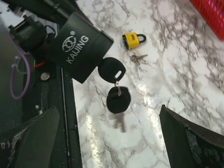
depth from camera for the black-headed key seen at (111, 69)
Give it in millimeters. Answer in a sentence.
The distance between the lens and the black-headed key seen at (111, 69) is 191 millimeters.
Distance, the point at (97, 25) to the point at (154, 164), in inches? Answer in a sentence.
A straight line from the point at (97, 25) to the point at (154, 164) would be 18.9 inches long.
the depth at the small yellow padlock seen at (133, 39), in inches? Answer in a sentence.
The camera sees the small yellow padlock seen at (133, 39) at a depth of 21.3 inches.
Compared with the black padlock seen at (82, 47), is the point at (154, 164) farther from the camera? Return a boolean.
True
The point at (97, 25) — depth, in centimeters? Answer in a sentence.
The distance from the camera to the point at (97, 25) is 63.9 centimeters.
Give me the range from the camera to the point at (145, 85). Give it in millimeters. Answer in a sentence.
Relative to the camera, the point at (145, 85) sits at a depth of 486 millimeters.
